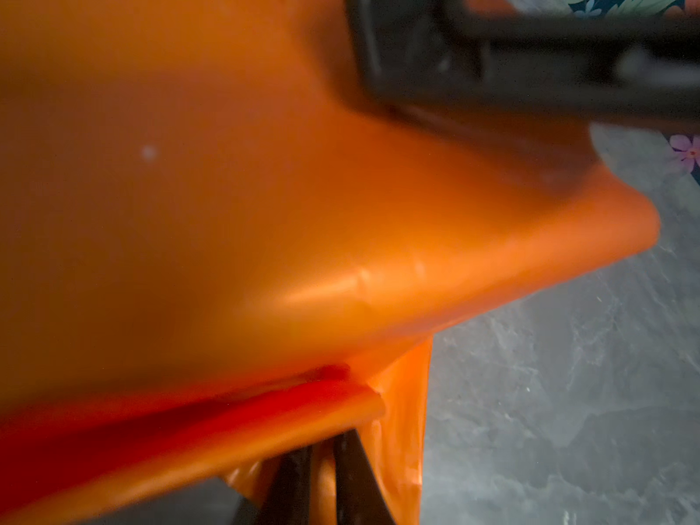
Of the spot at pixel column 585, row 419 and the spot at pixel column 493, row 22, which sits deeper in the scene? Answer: spot at pixel column 585, row 419
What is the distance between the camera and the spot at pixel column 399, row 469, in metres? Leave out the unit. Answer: 0.106
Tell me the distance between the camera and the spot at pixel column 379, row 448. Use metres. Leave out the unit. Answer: 0.105
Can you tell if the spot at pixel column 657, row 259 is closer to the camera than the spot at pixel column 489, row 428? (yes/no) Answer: No.
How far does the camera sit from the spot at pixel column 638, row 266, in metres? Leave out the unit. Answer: 0.256
